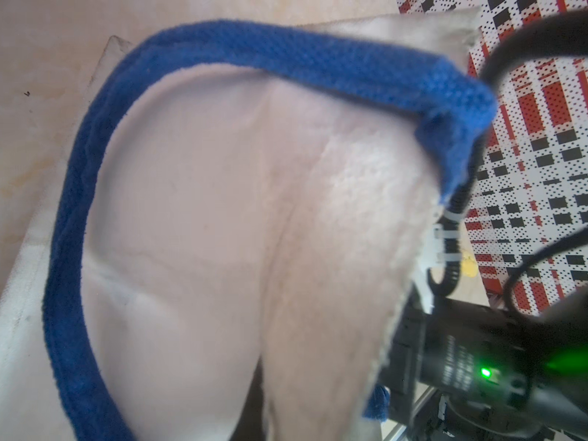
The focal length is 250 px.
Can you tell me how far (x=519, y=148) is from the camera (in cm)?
52.5

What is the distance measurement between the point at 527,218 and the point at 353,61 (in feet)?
2.238

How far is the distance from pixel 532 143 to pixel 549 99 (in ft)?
0.238

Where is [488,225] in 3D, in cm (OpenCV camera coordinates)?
(45.4, 1.0, 61.7)

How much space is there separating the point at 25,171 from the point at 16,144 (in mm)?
25

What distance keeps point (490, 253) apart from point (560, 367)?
0.613 meters

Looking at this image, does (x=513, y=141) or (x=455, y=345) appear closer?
(x=455, y=345)

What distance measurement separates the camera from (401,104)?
0.063 metres

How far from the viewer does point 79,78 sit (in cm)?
25.0

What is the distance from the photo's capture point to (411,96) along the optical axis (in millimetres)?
62

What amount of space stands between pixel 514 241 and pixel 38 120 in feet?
2.762

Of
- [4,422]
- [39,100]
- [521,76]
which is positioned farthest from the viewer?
[521,76]

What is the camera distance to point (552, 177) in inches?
19.86

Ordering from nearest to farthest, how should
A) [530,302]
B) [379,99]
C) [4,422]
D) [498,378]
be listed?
[379,99], [498,378], [4,422], [530,302]

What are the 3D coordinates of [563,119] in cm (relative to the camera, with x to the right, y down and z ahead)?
(46.7, -16.5, 46.7)

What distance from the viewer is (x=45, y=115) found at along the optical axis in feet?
0.761

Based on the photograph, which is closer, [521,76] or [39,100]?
[39,100]

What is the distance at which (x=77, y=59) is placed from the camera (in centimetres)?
25.1

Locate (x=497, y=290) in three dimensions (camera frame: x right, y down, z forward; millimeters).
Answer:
(499, 161, 654)

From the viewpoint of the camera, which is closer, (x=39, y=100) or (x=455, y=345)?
(x=455, y=345)

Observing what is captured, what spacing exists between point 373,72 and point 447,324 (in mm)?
161

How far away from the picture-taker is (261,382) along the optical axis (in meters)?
0.074

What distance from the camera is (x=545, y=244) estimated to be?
0.548 m
